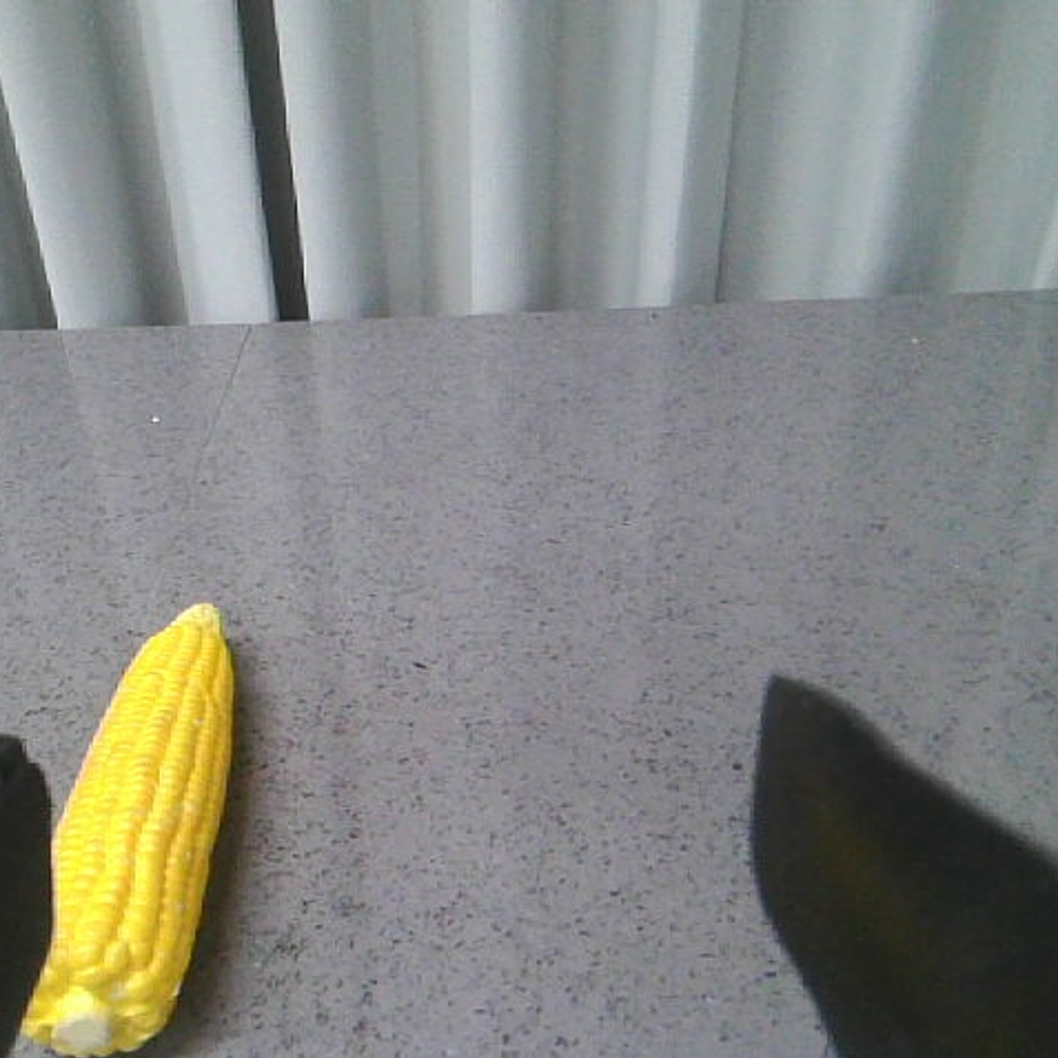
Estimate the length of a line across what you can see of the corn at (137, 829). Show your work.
Actual size ≈ 4.5 cm
Edge pixels: (64, 814), (211, 845)
Size in the image = √((211 − 64)² + (845 − 814)²) = 150 px
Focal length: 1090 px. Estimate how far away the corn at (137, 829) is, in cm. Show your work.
Depth = focal length × actual size / size in the image = 1090 × 4.5 / 150 = 32.7 cm
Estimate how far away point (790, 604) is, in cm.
46.1
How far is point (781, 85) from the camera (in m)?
0.678
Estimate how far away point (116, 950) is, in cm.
28.7
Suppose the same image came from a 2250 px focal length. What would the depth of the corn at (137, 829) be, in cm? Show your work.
Depth = focal length × actual size / size in the image = 2250 × 4.5 / 150 = 67.5 cm
